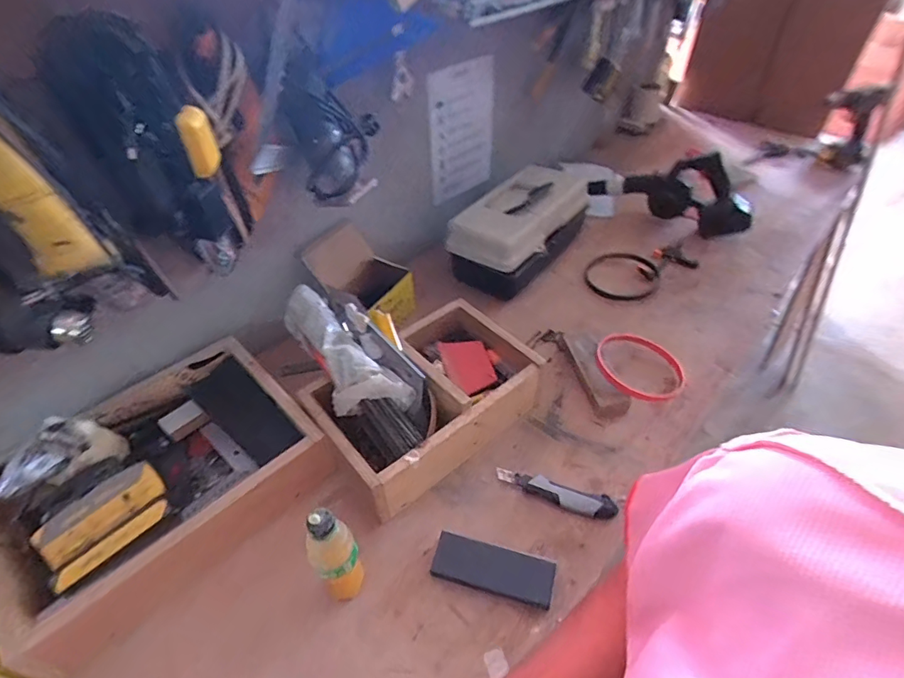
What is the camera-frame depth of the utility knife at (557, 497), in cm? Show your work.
Edge pixels: (497, 476), (618, 513)
Actual size across the line of sight ≈ 19.2 cm
Size in pixels = √((618 - 497)² + (513 - 476)²) = 127 px
Focal length ≈ 480 px
Depth = focal length × actual size / size in pixels = 480 × 19.2 / 127 = 72.6 cm
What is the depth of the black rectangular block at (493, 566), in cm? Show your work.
Edge pixels: (434, 552), (553, 588)
Actual size across the line of sight ≈ 16.6 cm
Size in pixels = √((553 - 434)² + (588 - 552)²) = 124 px
Depth = focal length × actual size / size in pixels = 480 × 16.6 / 124 = 64.3 cm
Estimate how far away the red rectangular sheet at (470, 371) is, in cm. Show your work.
Edge pixels: (454, 342), (474, 395)
Actual size across the line of sight ≈ 9.9 cm
Size in pixels = √((474 - 454)² + (395 - 342)²) = 57 px
Depth = focal length × actual size / size in pixels = 480 × 9.9 / 57 = 83.4 cm
